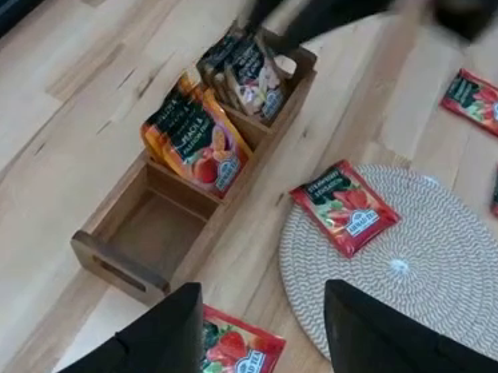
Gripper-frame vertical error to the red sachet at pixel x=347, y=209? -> Down 0.054 meters.
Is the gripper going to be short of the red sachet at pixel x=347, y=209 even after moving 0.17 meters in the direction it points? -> Yes.
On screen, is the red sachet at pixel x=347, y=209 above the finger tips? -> Yes.
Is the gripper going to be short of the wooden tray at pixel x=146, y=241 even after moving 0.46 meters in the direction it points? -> No.
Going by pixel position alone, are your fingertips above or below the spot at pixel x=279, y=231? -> Below.
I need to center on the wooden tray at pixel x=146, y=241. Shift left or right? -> left
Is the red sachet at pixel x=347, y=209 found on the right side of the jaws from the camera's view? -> Yes.
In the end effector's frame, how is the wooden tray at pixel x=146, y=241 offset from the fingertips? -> Left 0.074 meters / down 0.070 meters / forward 0.218 meters.
